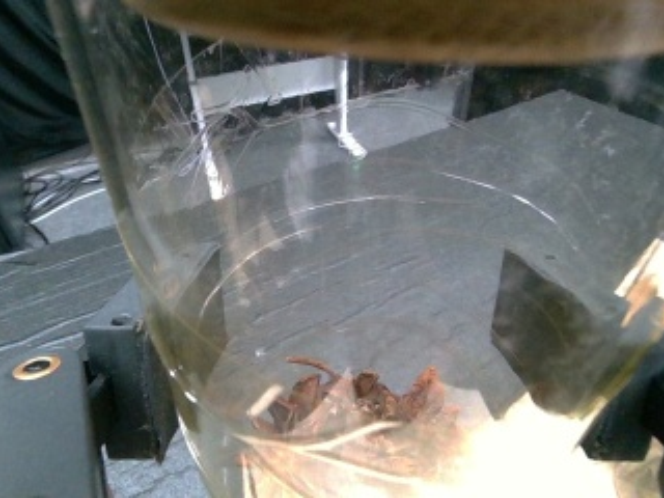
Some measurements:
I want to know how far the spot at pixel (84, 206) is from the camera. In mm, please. About 1781 mm.
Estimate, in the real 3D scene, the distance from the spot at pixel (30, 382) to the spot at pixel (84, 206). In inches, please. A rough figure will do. 78 in or so.
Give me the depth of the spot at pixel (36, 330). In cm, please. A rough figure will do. Roughly 20 cm from the viewpoint.
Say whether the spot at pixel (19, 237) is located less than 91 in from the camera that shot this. yep
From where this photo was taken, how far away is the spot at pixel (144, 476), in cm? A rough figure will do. 15 cm or so.
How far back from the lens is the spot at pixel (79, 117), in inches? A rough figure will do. It's about 76 in away.
